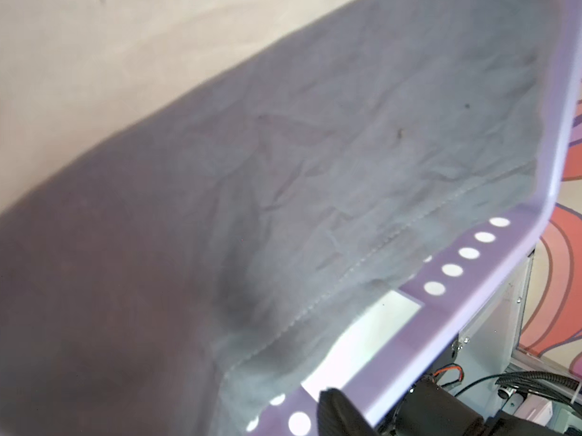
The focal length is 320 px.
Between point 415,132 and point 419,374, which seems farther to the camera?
point 419,374

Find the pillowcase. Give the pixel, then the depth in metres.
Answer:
(314, 195), 0.093 metres

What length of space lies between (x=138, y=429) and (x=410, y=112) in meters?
0.117

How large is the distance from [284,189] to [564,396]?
696mm

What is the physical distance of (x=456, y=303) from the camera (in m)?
0.157

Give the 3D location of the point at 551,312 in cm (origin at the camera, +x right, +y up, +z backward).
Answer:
(38.0, -13.4, -55.9)

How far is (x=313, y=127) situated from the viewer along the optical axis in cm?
8.7

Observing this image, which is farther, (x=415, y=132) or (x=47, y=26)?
(x=415, y=132)

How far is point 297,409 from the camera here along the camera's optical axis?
4.93 inches

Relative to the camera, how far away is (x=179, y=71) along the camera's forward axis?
68mm

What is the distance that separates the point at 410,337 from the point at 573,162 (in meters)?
0.417

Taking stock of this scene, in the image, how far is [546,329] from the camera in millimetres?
580

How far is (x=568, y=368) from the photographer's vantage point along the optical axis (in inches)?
22.99

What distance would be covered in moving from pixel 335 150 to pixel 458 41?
0.192ft

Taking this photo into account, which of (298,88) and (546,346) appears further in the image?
(546,346)

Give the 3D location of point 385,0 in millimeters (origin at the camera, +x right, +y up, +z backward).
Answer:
(24, 55, -93)

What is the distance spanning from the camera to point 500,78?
12.4 cm

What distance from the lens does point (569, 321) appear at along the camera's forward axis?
0.548m
